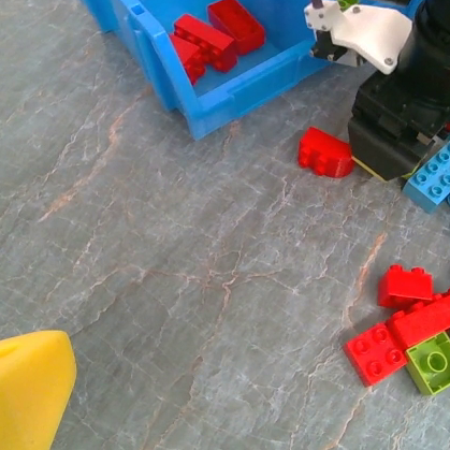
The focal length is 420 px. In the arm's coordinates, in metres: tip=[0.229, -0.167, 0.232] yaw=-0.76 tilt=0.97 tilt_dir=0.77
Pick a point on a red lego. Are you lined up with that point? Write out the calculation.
Red lego: pixel (375, 356)
Where the gripper would land if lowered vertically: (267, 408)
Offset right in the picture ≈ 0.073 m
Offset up in the picture ≈ 0.031 m
Picture right, in the arm's axes = (cos(yaw), sin(yaw)) = (cos(-0.76), sin(-0.76)) = (0.725, -0.689)
Picture up, in the arm's axes = (-sin(yaw), cos(yaw)) = (0.689, 0.725)
Move = offset right × picture right + offset up × picture up = 0.073 × (0.725, -0.689) + 0.031 × (0.689, 0.725) = (0.074, -0.028) m
Target = tip + move = (0.229, -0.167) + (0.074, -0.028) = (0.303, -0.195) m
Length of the move = √(0.074² + (-0.028)²) = 0.079 m
Lined up (within 0.02 m)? 0.079 ≥ 0.02, so no
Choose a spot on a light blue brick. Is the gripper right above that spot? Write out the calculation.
Light blue brick: pixel (433, 183)
Where the gripper would land if lowered vertically: (267, 408)
Offset right in the picture ≈ 0.137 m
Offset up in the picture ≈ 0.168 m
Picture right, in the arm's axes = (cos(yaw), sin(yaw)) = (cos(-0.76), sin(-0.76)) = (0.725, -0.689)
Picture up, in the arm's axes = (-sin(yaw), cos(yaw)) = (0.689, 0.725)
Move = offset right × picture right + offset up × picture up = 0.137 × (0.725, -0.689) + 0.168 × (0.689, 0.725) = (0.215, 0.027) m
Target = tip + move = (0.229, -0.167) + (0.215, 0.027) = (0.444, -0.140) m
Length of the move = √(0.215² + 0.027²) = 0.217 m
Lined up (within 0.02 m)? 0.217 ≥ 0.02, so no
